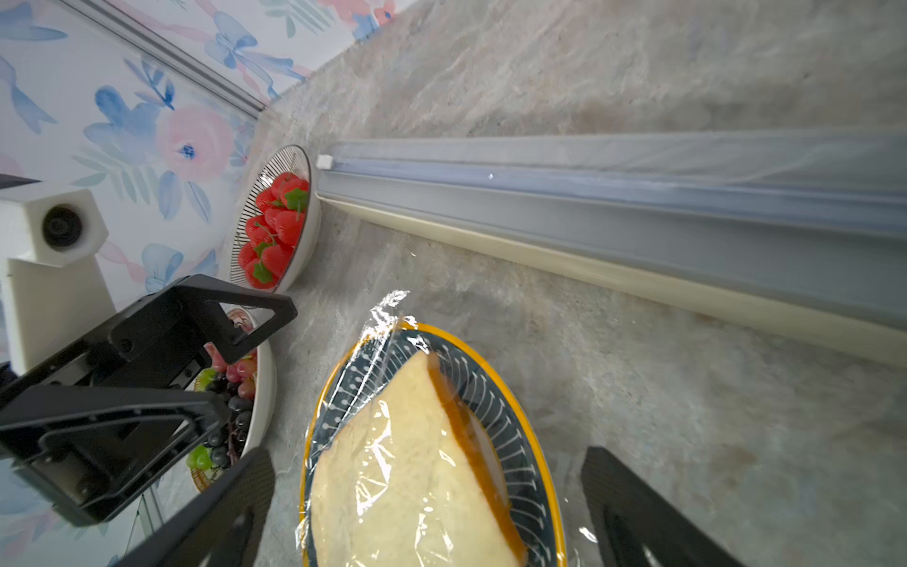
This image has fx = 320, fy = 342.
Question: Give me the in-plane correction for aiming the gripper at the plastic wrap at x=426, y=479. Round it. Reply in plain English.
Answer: Slide 1 centimetre left and 9 centimetres down.

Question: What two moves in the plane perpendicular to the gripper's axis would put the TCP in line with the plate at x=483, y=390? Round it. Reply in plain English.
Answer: Move the gripper 3 centimetres right and 4 centimetres down.

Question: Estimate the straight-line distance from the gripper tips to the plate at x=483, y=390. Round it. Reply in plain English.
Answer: I estimate 9 centimetres.

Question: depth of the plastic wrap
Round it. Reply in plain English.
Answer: The depth is 18 centimetres.

